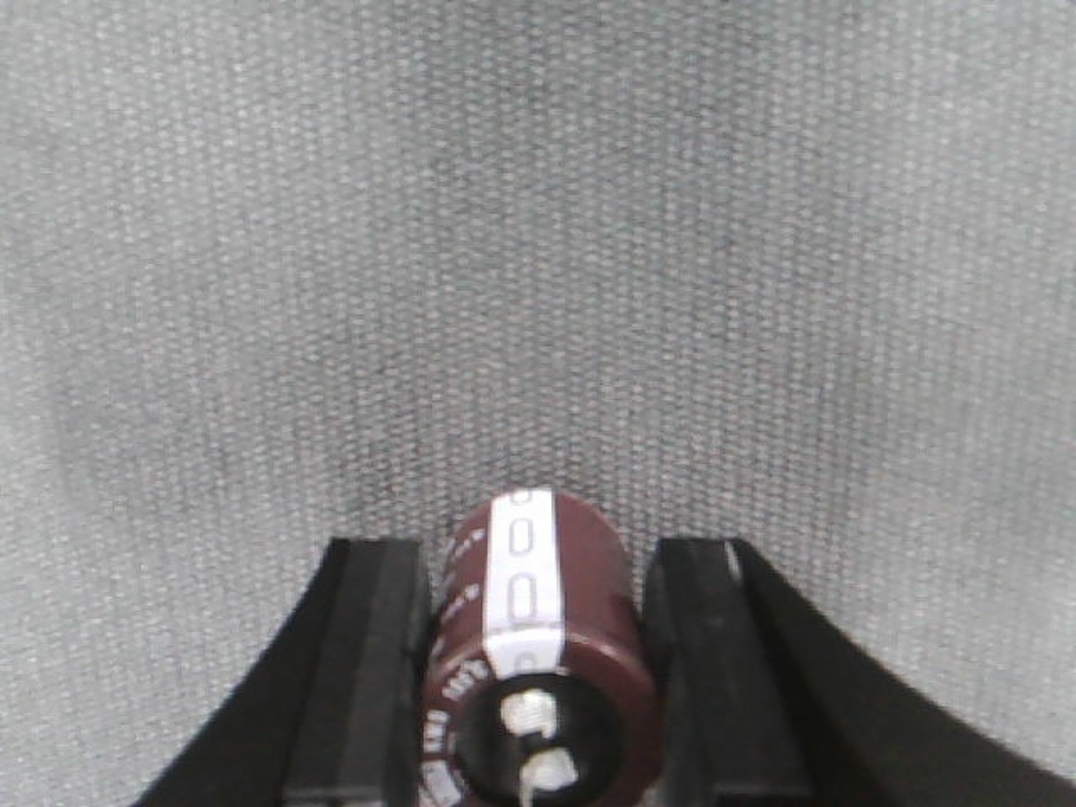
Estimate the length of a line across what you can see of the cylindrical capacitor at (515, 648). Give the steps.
Real span ≈ 2.3 cm
Endpoints: (432, 648), (641, 648)
Apparent span = 641 − 432 = 209 px
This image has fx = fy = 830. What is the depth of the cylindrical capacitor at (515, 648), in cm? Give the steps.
Depth = focal length × real span / apparent span = 830 × 2.3 / 209 = 9.1 cm
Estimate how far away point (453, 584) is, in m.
0.103
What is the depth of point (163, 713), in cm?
13.9
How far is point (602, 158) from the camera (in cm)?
11.7
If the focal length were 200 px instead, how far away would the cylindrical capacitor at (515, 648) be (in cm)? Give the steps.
Depth = focal length × real span / apparent span = 200 × 2.3 / 209 = 2.2 cm
